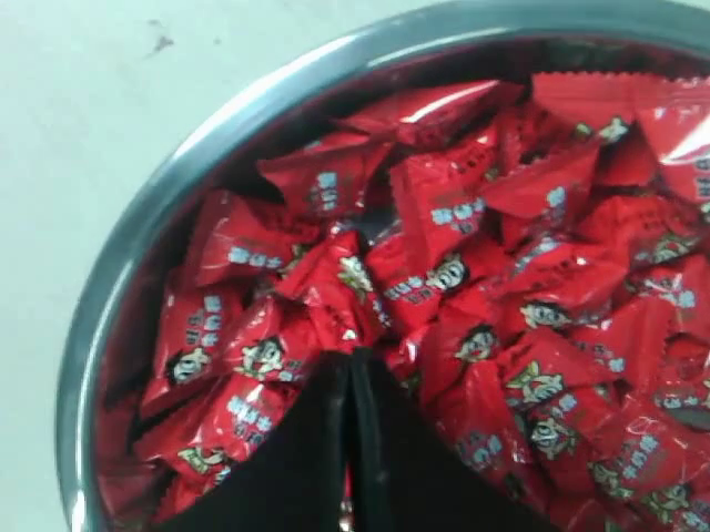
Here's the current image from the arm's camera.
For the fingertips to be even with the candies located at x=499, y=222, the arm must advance 0.03 m.
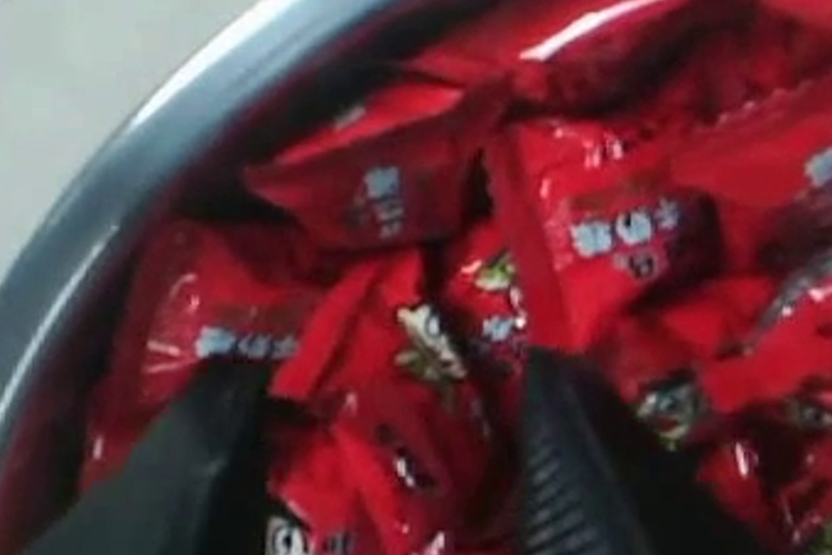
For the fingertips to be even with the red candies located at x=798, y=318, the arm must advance 0.02 m.
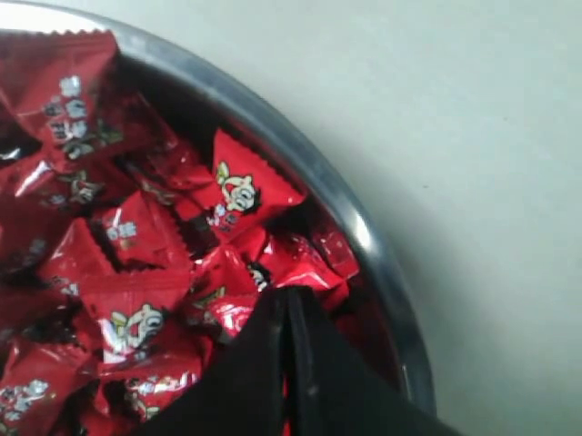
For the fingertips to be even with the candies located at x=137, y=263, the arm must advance 0.02 m.
